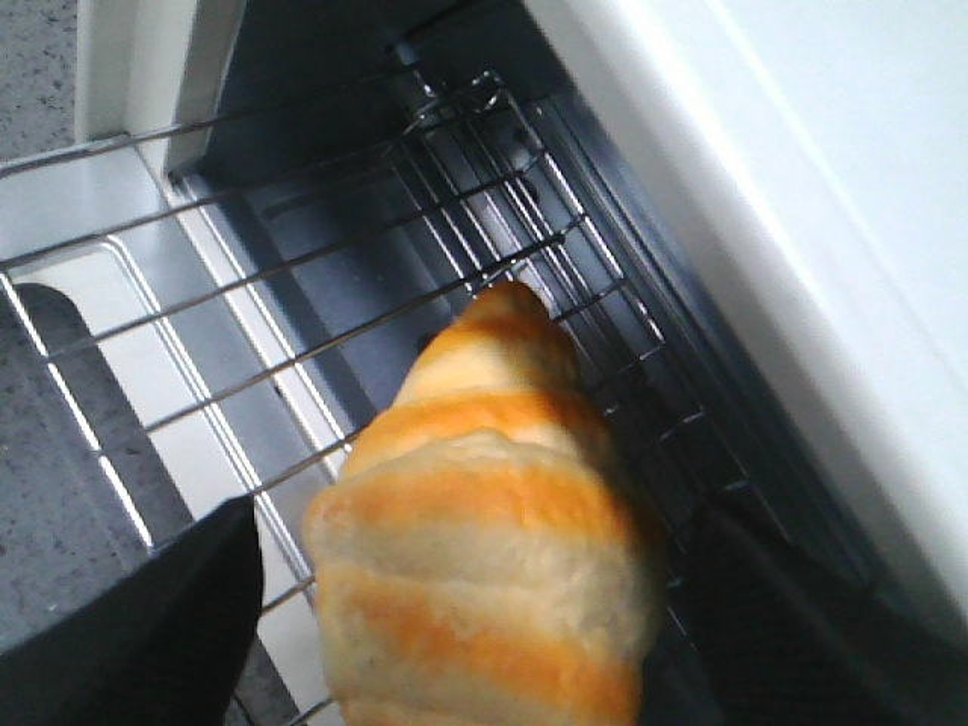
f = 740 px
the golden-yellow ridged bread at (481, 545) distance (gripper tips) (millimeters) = 19
